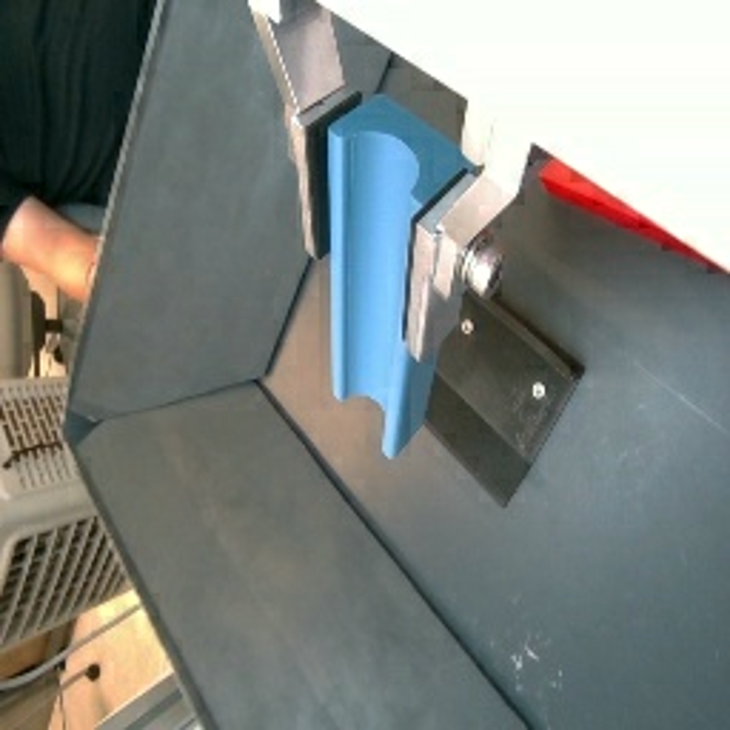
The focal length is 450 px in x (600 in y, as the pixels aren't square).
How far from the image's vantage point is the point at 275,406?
553mm

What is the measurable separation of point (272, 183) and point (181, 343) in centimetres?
18.2

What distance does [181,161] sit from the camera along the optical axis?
465 mm

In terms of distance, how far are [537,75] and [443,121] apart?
396mm

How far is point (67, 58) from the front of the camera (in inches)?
28.23

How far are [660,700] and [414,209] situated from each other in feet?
1.29

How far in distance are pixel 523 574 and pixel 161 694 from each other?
37.2 cm

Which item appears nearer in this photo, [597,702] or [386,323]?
[386,323]

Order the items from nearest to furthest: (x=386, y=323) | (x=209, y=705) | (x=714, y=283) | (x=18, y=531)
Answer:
(x=386, y=323) → (x=714, y=283) → (x=209, y=705) → (x=18, y=531)

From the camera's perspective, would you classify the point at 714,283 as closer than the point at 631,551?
Yes

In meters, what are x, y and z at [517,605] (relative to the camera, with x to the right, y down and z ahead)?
(0.146, 0.165, 0.403)

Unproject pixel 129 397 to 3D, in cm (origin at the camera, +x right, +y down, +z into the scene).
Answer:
(-28.1, 3.1, 54.8)

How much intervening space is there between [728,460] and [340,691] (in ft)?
1.14

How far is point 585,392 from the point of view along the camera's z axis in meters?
0.37

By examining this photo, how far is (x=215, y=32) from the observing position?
430 mm

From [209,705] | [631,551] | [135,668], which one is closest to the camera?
[631,551]

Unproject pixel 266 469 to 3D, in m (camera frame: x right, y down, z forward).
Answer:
(-0.103, 0.090, 0.511)

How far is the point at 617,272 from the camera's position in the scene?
13.99 inches

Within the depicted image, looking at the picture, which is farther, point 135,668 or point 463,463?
point 135,668

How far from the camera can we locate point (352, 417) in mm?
494

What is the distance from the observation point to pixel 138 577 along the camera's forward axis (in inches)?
18.43

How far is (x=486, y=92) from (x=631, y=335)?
13.47 inches

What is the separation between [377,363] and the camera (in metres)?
0.18
